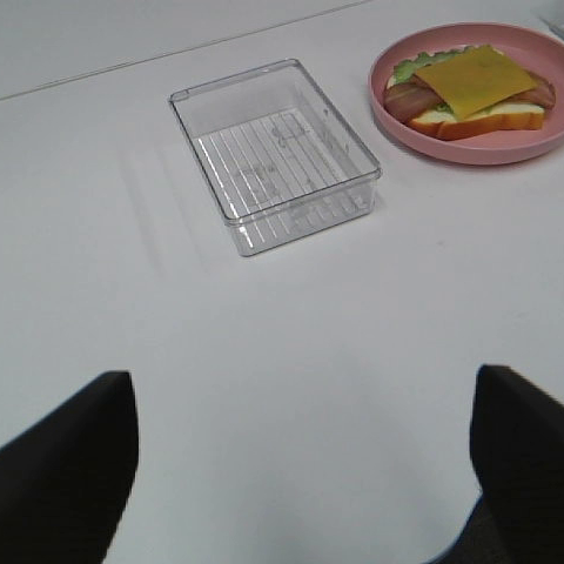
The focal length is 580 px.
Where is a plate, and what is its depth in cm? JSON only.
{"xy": [541, 53], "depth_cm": 59.7}
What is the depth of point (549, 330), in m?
0.412
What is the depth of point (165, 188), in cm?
53.7
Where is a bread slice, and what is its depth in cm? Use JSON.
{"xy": [438, 123], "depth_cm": 53.5}
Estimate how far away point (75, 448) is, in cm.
9.1
